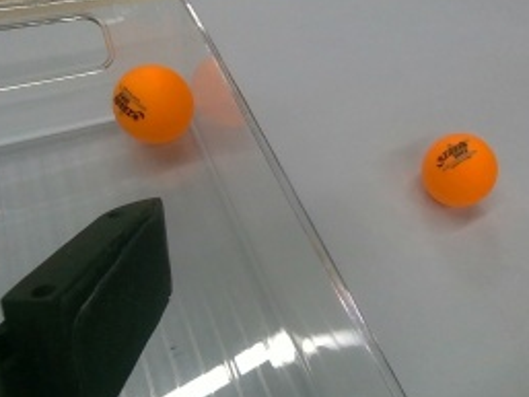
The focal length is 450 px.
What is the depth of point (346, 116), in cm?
28.5
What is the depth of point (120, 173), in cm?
23.6
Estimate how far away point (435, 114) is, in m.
0.299
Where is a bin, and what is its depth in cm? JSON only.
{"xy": [25, 196], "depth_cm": 22.0}
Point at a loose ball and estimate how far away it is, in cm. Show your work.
Pixel: (460, 169)
Opposite edges: (422, 171), (497, 171)
Apparent size = 497 - 422 = 75 px
True size: about 3.8 cm
Depth = focal length * true size / apparent size = 450 * 3.8 / 75 = 22.8 cm
